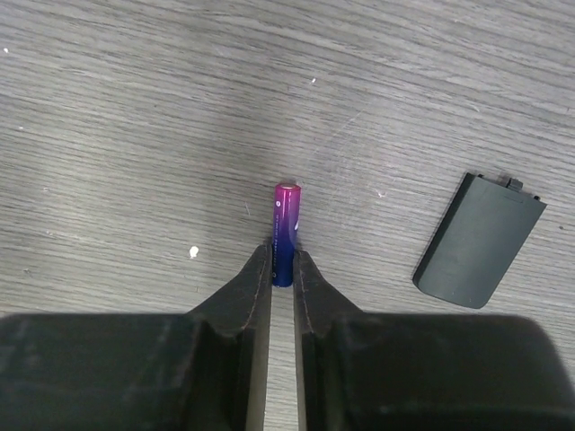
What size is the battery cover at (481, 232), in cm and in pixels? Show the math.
True size ≈ 6.1 cm
Edge pixels: (443, 300), (512, 178)
Size in pixels = sqrt((512 - 443)^2 + (300 - 178)^2) = 140 px
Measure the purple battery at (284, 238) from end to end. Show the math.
True size ≈ 4.4 cm
Edge pixels: (282, 287), (288, 183)
Size in pixels = sqrt((288 - 282)^2 + (287 - 183)^2) = 104 px
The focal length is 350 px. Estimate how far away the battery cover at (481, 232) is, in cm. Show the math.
Depth = focal length * true size / size in pixels = 350 * 6.1 / 140 = 15.2 cm
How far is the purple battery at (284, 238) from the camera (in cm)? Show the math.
Depth = focal length * true size / size in pixels = 350 * 4.4 / 104 = 14.8 cm
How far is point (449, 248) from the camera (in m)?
0.152
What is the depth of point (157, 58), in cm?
12.3
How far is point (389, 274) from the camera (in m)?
0.159
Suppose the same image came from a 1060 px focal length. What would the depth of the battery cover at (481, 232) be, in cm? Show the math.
Depth = focal length * true size / size in pixels = 1060 * 6.1 / 140 = 46.2 cm
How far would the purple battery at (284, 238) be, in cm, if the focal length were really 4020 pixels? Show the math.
Depth = focal length * true size / size in pixels = 4020 * 4.4 / 104 = 170.1 cm
